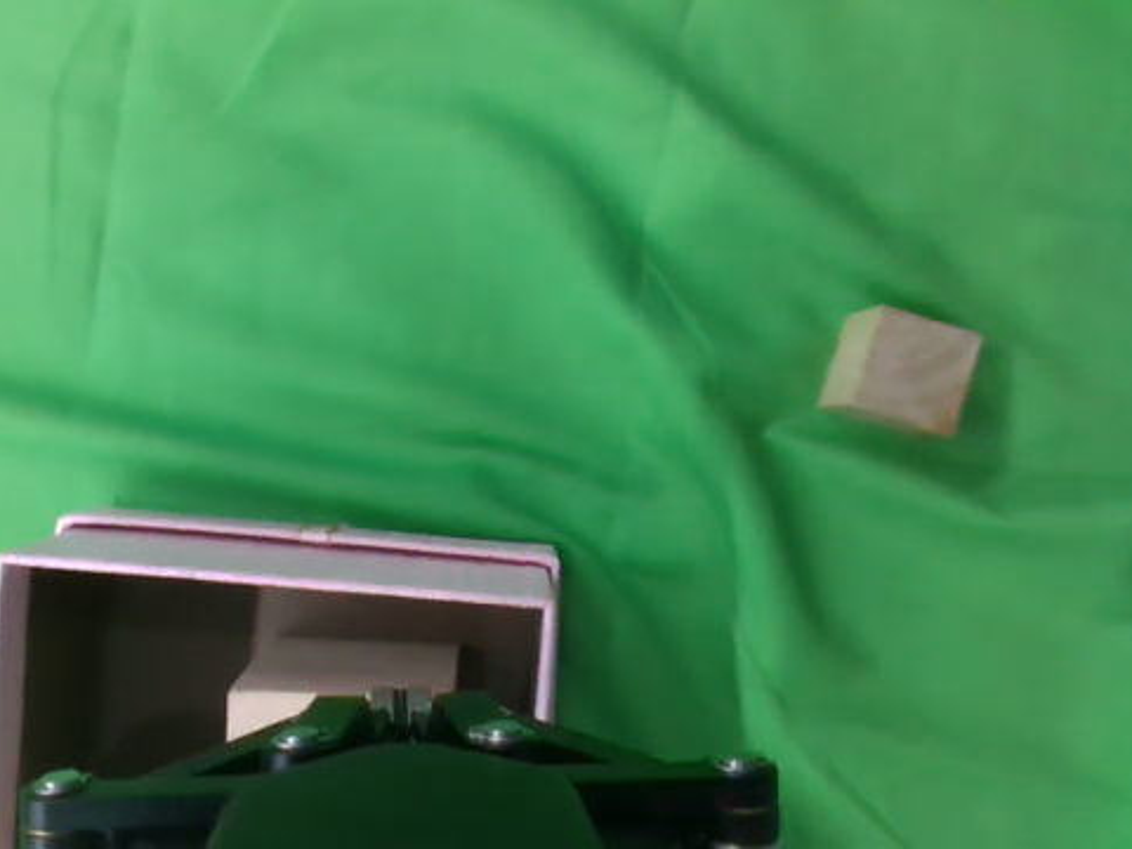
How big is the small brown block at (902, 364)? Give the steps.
Actual size ≈ 3.3 cm
Edge pixels: (884, 426), (916, 317)
Apparent size = sqrt((916 - 884)^2 + (426 - 317)^2) = 114 px
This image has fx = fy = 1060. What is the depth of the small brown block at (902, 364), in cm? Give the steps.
Depth = focal length * actual size / apparent size = 1060 * 3.3 / 114 = 30.7 cm
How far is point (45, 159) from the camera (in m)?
0.355
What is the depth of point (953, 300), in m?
0.337
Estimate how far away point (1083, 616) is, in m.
0.334
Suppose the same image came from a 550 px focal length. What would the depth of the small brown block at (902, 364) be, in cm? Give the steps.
Depth = focal length * actual size / apparent size = 550 * 3.3 / 114 = 15.9 cm
